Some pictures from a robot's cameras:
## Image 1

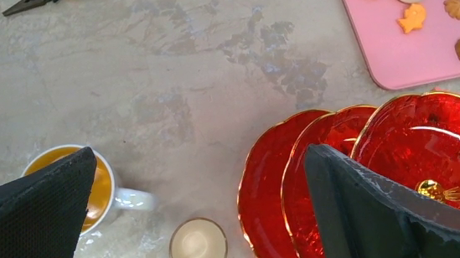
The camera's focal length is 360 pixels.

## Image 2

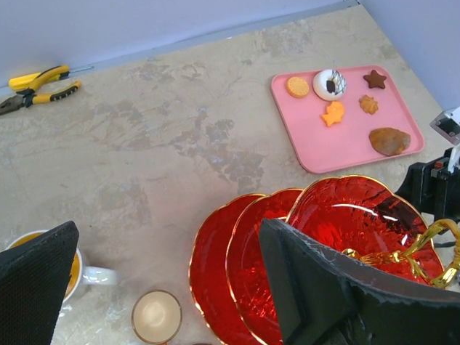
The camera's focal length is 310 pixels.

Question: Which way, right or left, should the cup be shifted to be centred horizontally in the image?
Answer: Right.

